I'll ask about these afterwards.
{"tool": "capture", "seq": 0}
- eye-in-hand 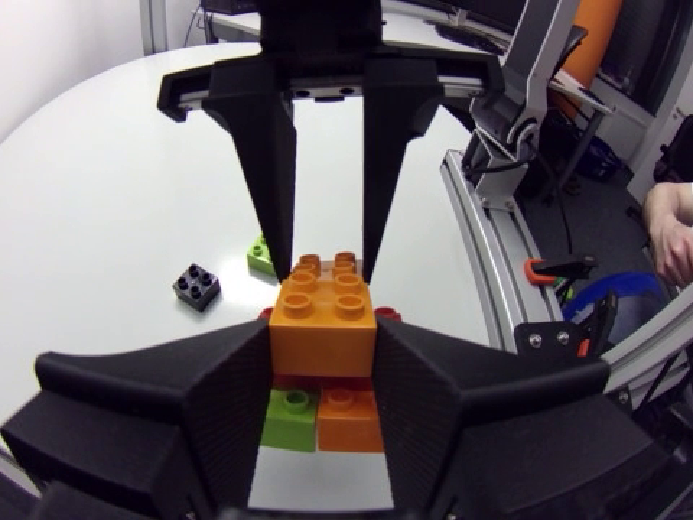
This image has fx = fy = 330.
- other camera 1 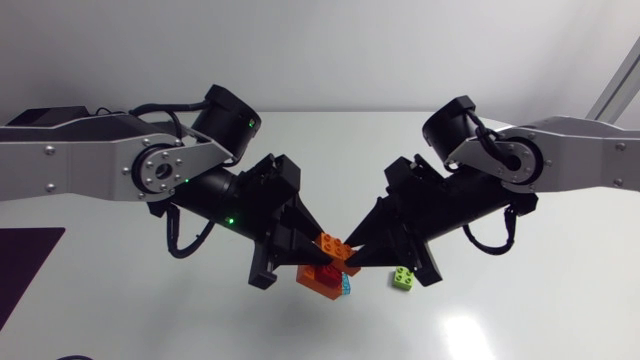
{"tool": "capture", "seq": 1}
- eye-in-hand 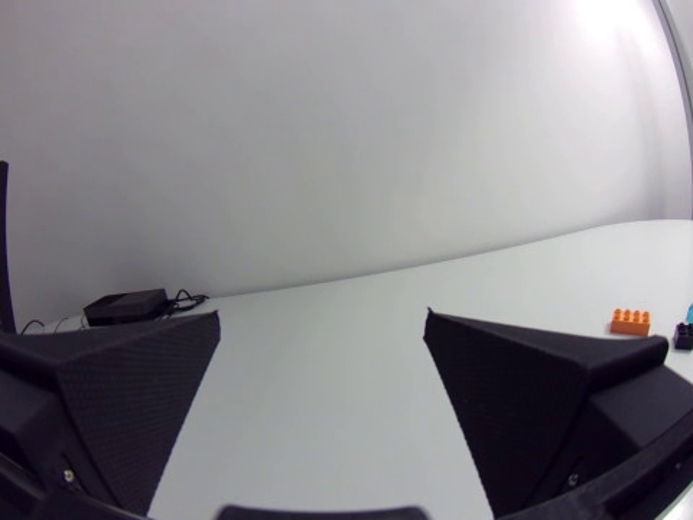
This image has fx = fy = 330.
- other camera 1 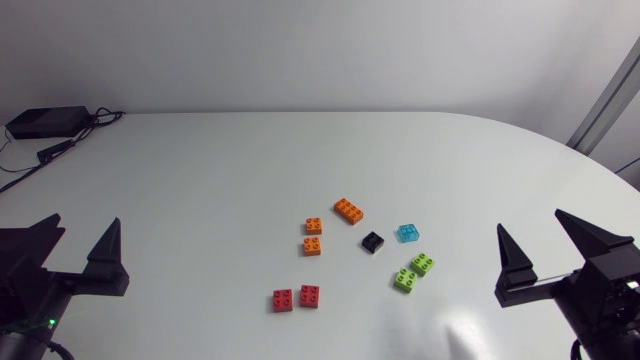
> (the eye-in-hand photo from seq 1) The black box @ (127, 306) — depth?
approx. 0.672 m
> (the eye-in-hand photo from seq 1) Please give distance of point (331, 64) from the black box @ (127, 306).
approx. 0.770 m
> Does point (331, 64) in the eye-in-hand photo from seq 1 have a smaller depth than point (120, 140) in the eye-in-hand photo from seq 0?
nope
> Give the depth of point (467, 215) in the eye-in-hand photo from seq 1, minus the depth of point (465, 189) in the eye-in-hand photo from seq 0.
0.394 m
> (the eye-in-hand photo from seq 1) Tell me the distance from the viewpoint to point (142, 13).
approx. 0.592 m
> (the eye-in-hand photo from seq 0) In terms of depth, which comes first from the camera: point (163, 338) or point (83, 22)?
point (163, 338)
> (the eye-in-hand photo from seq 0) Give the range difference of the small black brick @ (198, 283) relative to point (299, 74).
approx. 0.145 m
